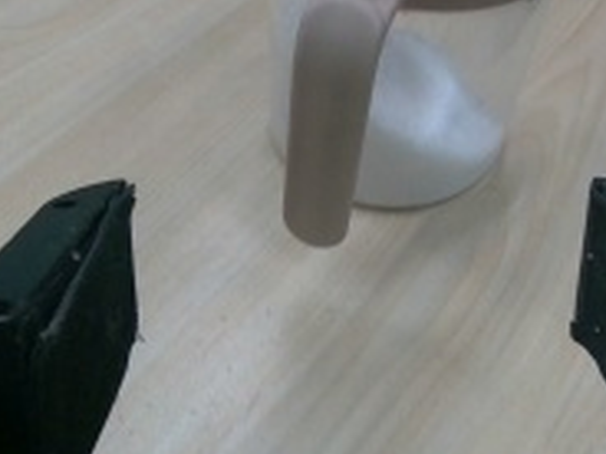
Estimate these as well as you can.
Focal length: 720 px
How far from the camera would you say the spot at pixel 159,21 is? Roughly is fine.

It's roughly 28 centimeters from the lens.

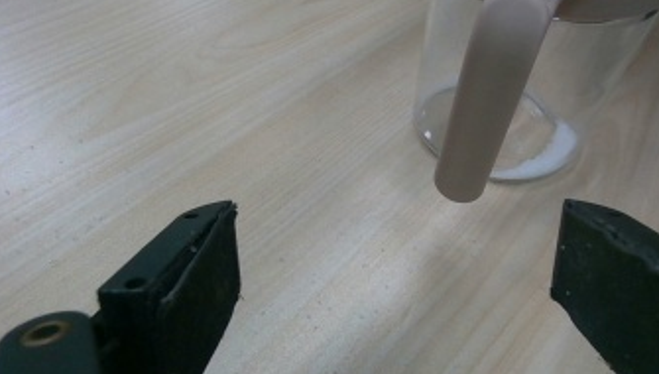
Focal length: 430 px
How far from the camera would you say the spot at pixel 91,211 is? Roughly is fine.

It's roughly 18 centimeters from the lens.

